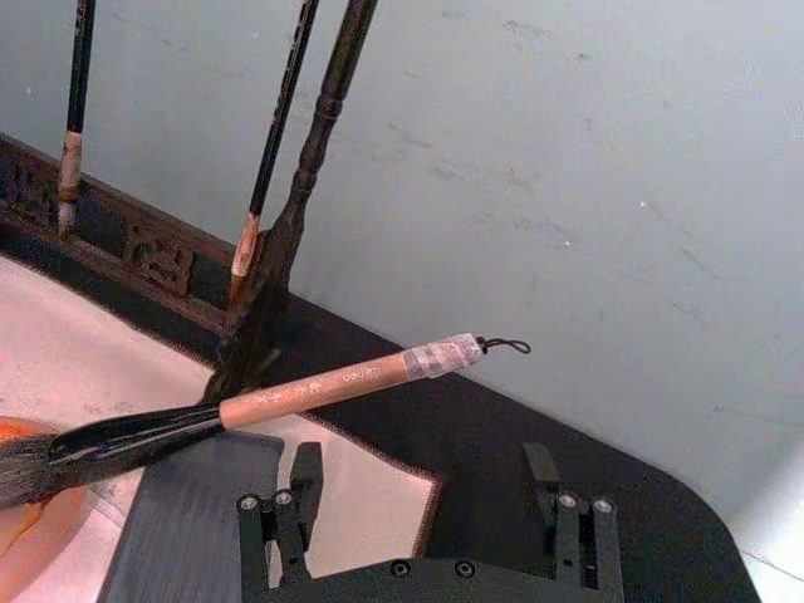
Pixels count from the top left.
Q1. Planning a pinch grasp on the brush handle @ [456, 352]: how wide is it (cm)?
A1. It's about 1.3 centimetres across.

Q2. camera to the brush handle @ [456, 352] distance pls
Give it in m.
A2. Approximately 0.209 metres.

